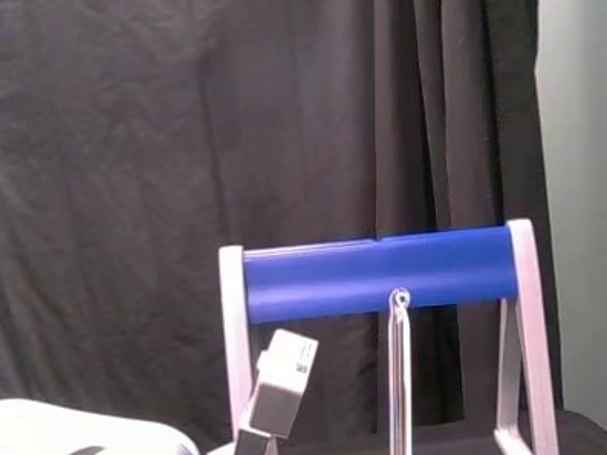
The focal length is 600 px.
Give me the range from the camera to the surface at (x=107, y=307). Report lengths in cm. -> 141
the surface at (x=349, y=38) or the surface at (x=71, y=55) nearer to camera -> surface at (x=349, y=38)
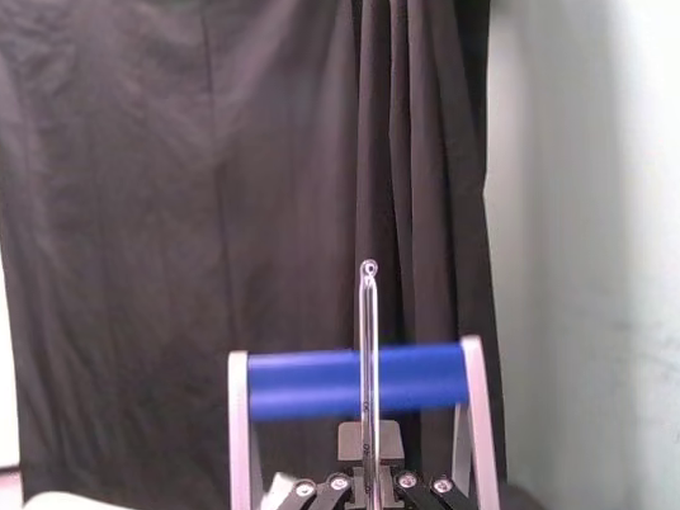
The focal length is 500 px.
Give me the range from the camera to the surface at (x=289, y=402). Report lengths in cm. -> 57
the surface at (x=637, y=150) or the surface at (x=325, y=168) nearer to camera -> surface at (x=637, y=150)
